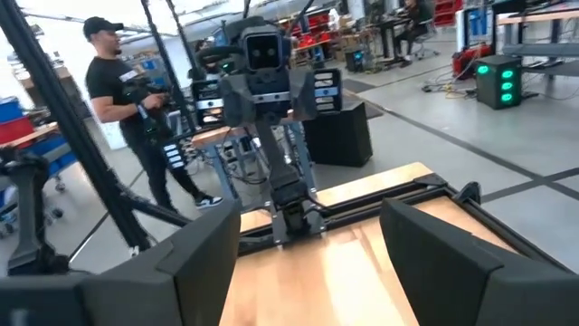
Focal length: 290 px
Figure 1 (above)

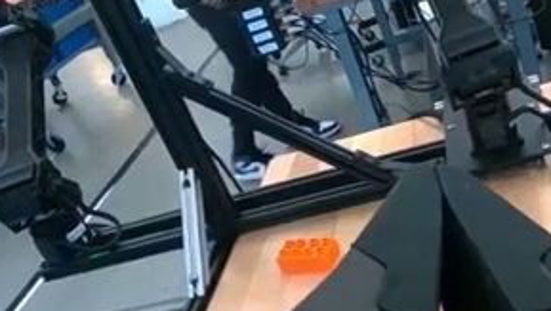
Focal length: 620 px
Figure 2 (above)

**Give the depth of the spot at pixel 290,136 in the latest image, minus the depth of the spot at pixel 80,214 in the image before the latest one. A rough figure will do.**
-2.7 m

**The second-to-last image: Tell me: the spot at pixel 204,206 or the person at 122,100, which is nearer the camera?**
the person at 122,100

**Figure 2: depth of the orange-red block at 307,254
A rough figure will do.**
0.7 m

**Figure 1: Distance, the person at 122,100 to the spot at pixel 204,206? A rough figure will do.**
1.2 m

